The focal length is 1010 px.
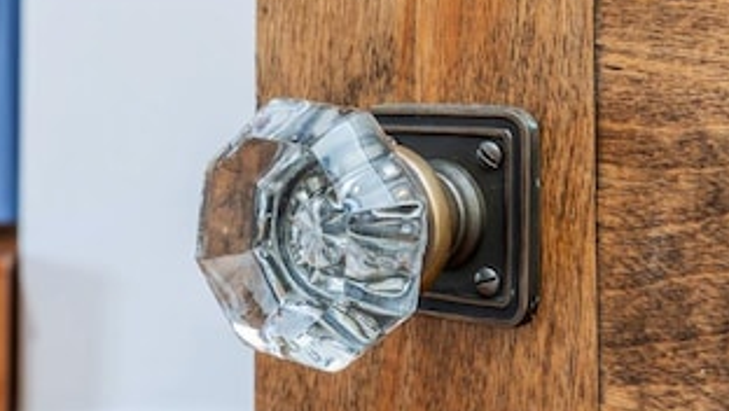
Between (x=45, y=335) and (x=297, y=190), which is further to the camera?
(x=45, y=335)

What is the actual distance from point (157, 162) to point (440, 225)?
1.73 meters

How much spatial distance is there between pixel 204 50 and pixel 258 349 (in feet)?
5.69

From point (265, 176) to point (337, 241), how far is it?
3 centimetres

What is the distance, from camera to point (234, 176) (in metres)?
0.27

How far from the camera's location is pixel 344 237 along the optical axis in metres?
0.25

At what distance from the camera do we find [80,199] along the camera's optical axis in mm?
1924

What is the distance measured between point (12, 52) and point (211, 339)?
0.72m

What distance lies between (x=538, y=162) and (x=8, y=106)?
1971 mm

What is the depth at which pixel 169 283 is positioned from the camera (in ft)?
6.35

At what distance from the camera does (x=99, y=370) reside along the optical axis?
75.9 inches

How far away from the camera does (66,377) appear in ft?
6.27

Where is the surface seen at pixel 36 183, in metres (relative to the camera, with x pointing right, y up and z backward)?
(-0.61, 0.04, -1.92)

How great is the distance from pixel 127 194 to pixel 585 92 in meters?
1.75

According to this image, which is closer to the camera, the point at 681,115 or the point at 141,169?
the point at 681,115

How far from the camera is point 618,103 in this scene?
0.83 feet

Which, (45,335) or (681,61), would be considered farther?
(45,335)

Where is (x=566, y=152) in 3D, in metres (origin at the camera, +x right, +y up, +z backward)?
(0.05, 0.01, -0.26)

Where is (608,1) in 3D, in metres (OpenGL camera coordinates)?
(0.06, 0.05, -0.25)

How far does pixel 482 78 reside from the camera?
0.89ft

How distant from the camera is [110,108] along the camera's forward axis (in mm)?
1929
